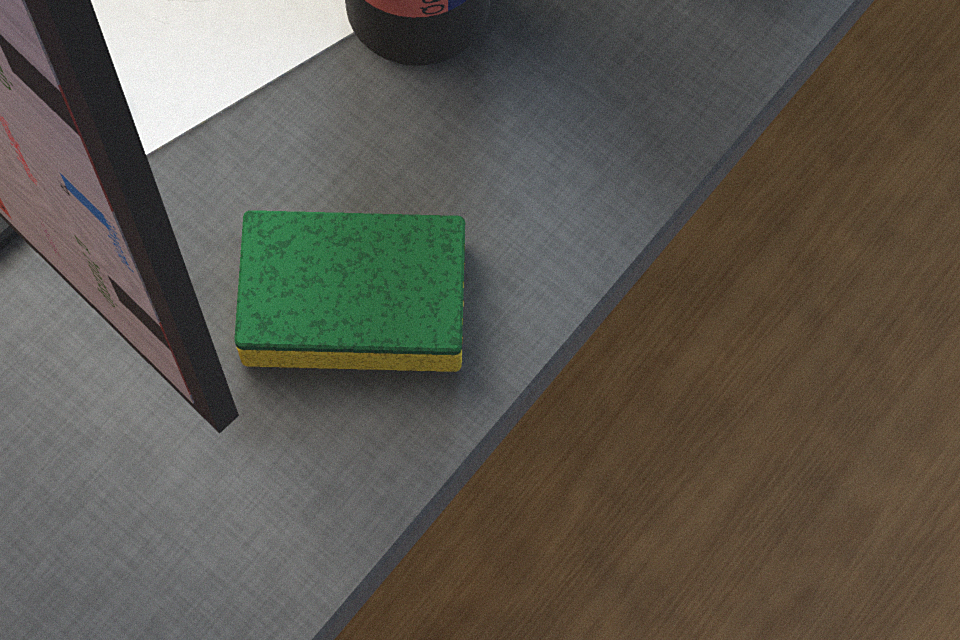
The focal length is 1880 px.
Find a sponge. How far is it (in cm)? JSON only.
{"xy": [351, 291], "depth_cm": 70.8}
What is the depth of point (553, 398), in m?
1.382
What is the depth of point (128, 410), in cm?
71.8
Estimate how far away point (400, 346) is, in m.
0.701
